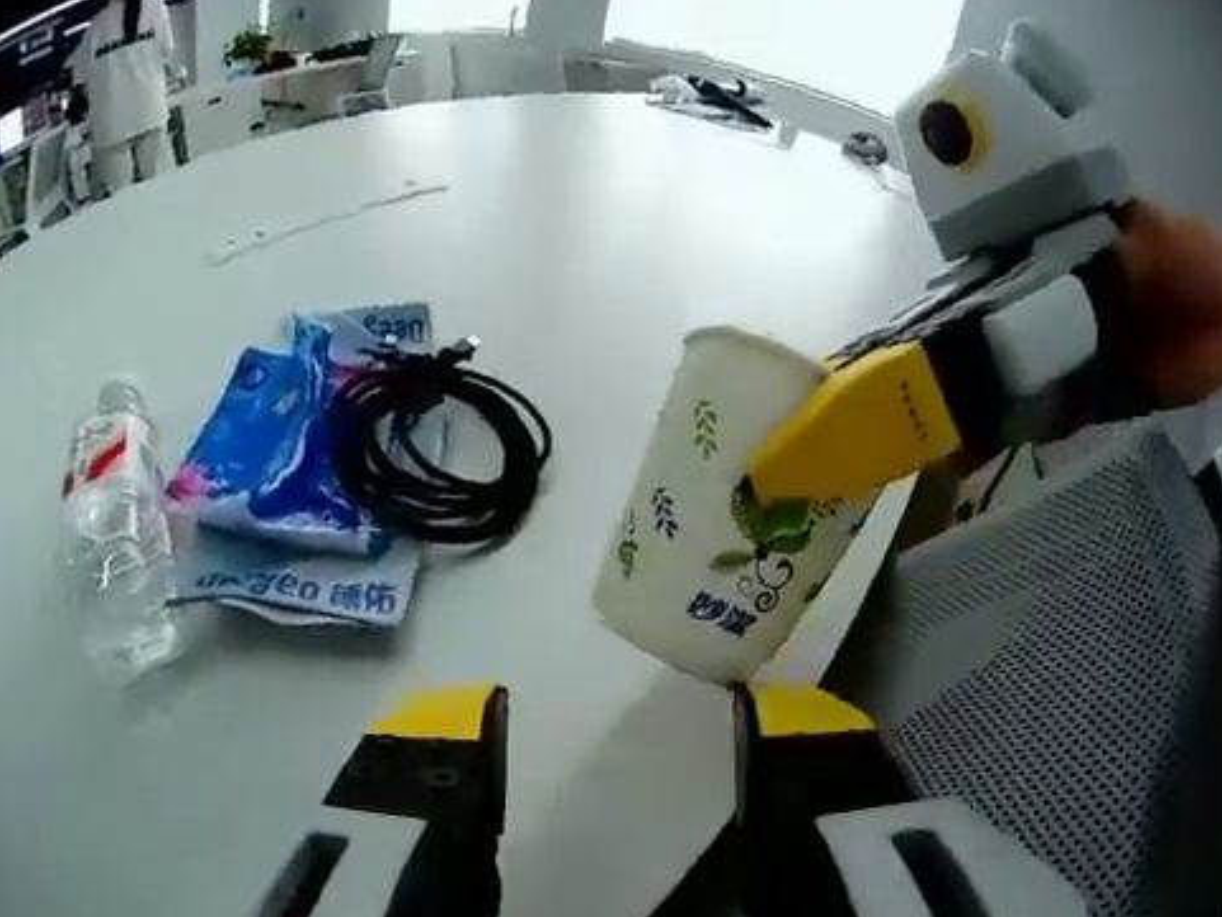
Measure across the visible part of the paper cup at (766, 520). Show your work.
True size: about 5.6 cm
Endpoints: (639, 473), (844, 549)
Apparent size = sqrt((844 - 639)^2 + (549 - 473)^2) = 219 px
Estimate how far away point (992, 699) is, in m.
0.15
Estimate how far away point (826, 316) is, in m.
0.45
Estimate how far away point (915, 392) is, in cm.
10.4
